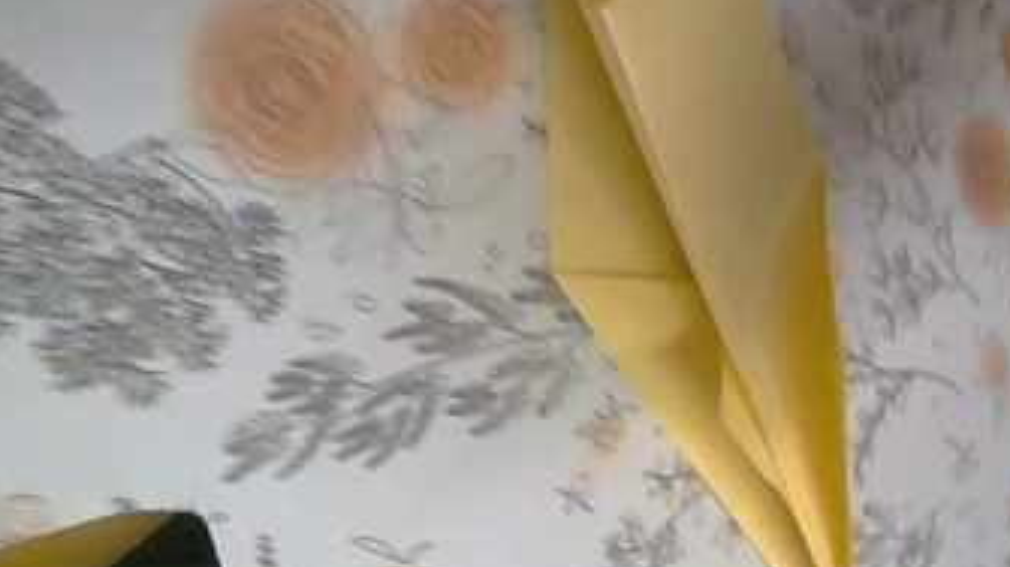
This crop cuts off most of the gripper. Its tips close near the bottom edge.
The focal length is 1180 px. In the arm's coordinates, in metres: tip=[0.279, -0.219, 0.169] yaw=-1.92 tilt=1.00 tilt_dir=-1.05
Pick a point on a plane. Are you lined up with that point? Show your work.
Plane: at (697, 206)
Going straight down, the gripper lands at: (72, 496)
Offset right in the image: about 0.123 m
Offset up in the image: about 0.061 m
Image right, in the arm's axes = (cos(yaw), sin(yaw)) = (cos(-1.92), sin(-1.92)) = (-0.342, -0.940)
Image up, in the arm's axes = (-sin(yaw), cos(yaw)) = (0.940, -0.342)
Move = offset right * image right + offset up * image up = 0.123 * (-0.342, -0.940) + 0.061 * (0.940, -0.342) = (0.015, -0.136) m
Target = tip + move = (0.279, -0.219) + (0.015, -0.136) = (0.294, -0.355) m
Distance to move = sqrt(0.015^2 + (-0.136)^2) = 0.137 m
Lined up (within 0.02 m)? 0.137 >= 0.02, so no
